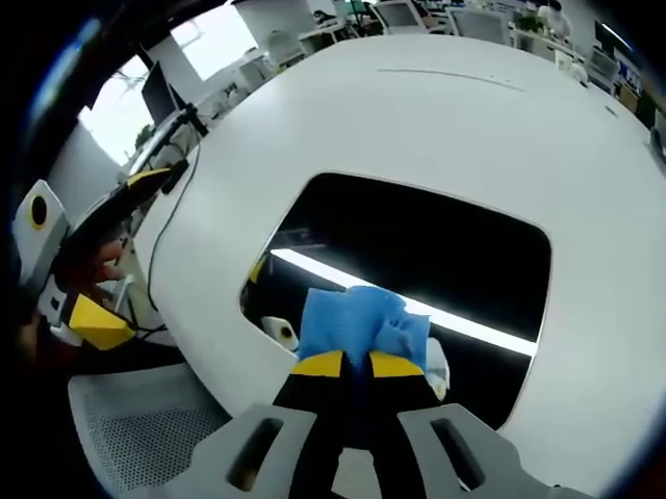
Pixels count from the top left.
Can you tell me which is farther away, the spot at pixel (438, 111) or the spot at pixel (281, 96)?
The spot at pixel (281, 96).

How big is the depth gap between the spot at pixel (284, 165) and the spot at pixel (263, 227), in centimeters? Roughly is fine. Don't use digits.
Four centimetres.

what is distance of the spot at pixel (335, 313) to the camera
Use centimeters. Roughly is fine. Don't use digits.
Thirteen centimetres.

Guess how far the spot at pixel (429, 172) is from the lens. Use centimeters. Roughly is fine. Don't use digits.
Eighteen centimetres.

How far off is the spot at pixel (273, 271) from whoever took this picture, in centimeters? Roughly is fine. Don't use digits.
Eighteen centimetres.

